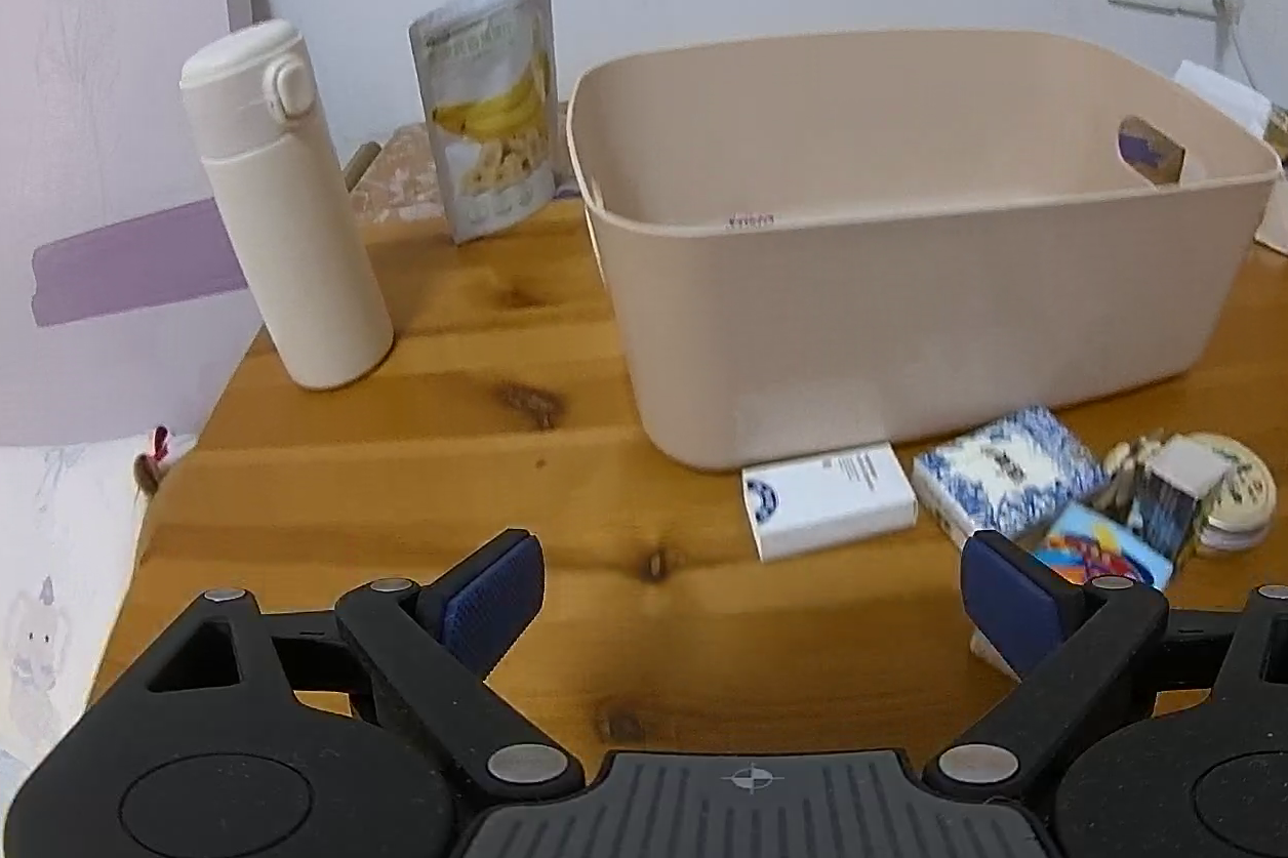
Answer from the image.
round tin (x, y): (x=1233, y=498)
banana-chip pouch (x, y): (x=489, y=129)
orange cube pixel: No orange cube in view
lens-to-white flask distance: 29.0cm
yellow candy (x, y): Not in this picture
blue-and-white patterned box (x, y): (x=1007, y=473)
